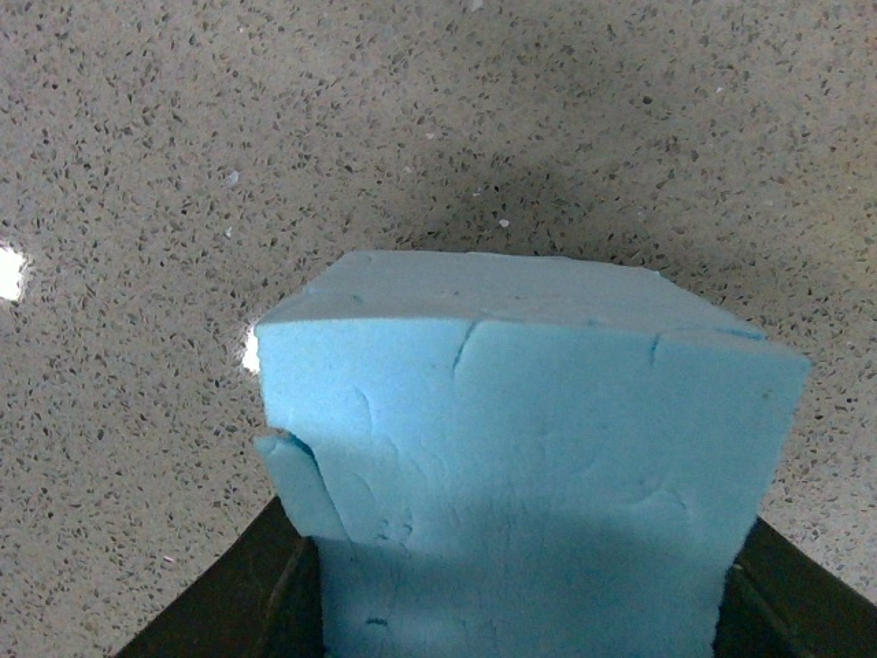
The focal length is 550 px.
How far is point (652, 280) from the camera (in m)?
0.10
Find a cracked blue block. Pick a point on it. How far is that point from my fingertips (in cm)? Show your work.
Where the fingertips would meet: pixel (493, 436), depth ~ 10.2 cm
Cracked blue block: pixel (522, 455), depth ~ 6.3 cm
Forward = object depth - fingertip depth = 6.3 - 10.2 = -3.9 cm
Right of the fingertips ~ -0.1 cm
Down from the fingertips ~ -0.5 cm
Straight-line distance = sqrt(forward**2 + right**2 + down**2) = sqrt((-3.9)**2 + (-0.1)**2 + (-0.5)**2) = 3.9 cm
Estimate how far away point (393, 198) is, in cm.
18.2
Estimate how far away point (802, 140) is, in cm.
18.1
